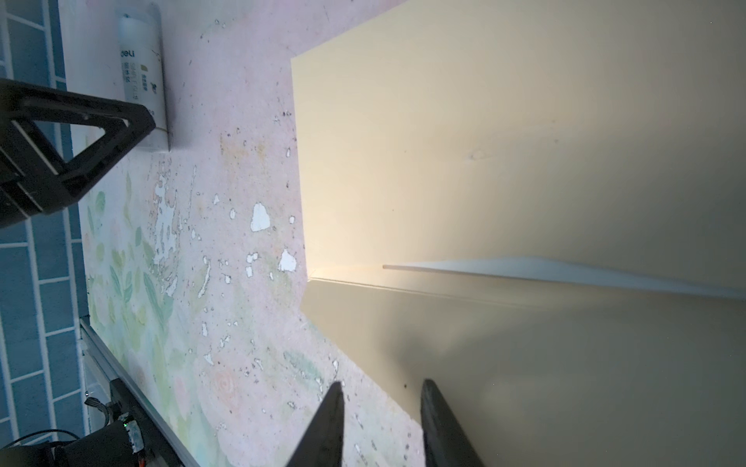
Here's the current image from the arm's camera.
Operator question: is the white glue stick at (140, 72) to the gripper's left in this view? yes
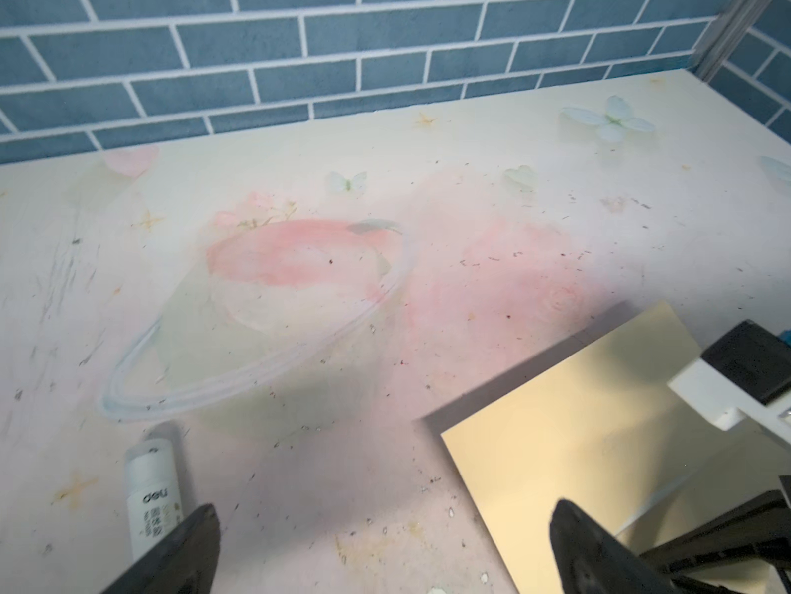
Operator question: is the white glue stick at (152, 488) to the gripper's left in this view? yes
